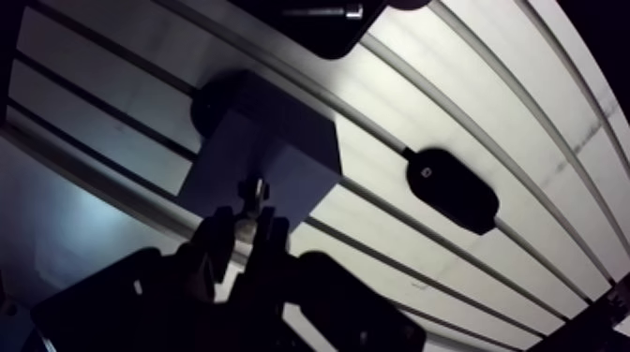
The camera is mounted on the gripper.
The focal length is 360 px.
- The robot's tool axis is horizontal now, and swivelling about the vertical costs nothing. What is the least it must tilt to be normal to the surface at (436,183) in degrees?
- Approx. 67°
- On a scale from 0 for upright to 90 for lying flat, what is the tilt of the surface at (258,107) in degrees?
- Approx. 0°
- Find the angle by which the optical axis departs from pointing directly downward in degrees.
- Approx. 34°
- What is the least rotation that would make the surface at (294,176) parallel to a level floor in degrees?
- Approx. 2°
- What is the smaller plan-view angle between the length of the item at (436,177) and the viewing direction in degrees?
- Approx. 61°
